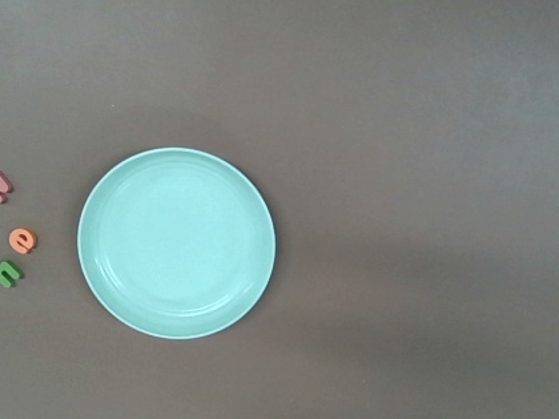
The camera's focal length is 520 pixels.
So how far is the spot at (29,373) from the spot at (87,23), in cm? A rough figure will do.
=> 38
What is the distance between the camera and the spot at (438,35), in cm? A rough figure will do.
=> 52
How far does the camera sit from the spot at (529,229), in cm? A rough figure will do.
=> 56
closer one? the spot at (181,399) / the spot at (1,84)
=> spot at (1,84)
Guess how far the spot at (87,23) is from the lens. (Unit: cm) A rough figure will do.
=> 49
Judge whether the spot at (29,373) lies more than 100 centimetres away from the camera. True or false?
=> false
